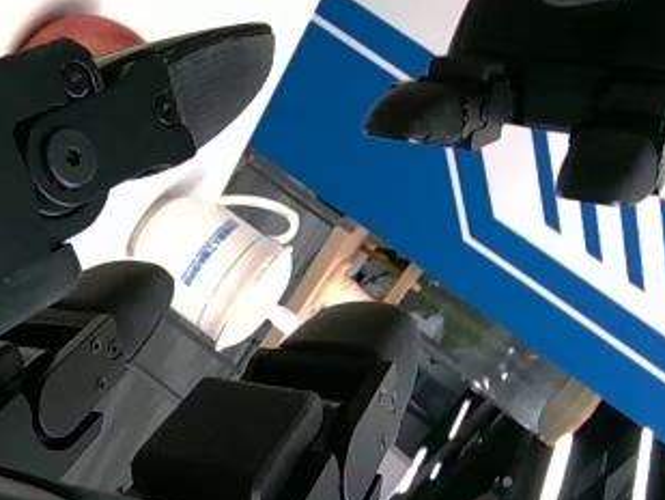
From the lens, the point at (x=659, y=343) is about 117.1 centimetres away.
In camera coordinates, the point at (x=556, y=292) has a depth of 119.9 centimetres.
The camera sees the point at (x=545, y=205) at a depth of 116.2 centimetres.
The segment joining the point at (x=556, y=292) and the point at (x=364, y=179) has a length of 30.9 centimetres.
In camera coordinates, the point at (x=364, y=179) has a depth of 125.4 centimetres.
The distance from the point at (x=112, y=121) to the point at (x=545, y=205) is 112.0 centimetres.
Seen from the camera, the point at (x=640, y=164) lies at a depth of 29.3 centimetres.
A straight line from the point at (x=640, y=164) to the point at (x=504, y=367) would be 128.5 centimetres long.
